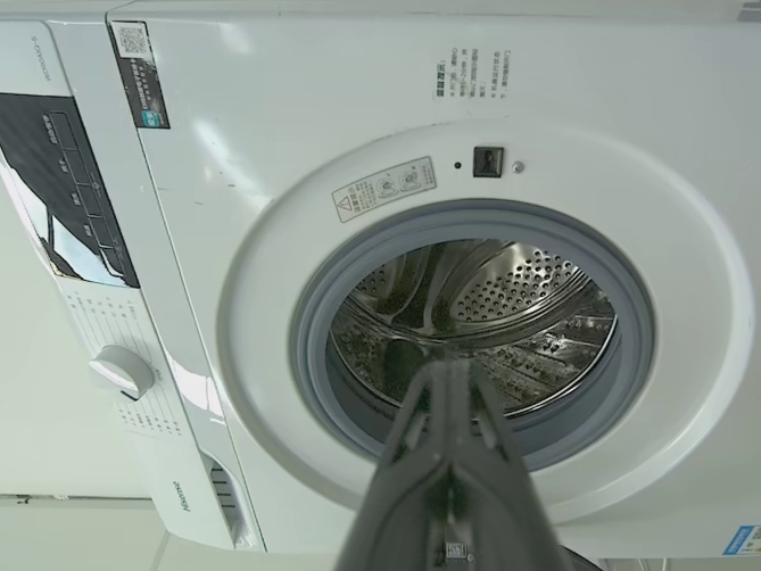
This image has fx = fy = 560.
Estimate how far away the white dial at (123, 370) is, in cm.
48.7
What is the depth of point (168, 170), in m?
0.402
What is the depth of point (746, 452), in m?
0.589
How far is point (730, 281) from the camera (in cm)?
47.3
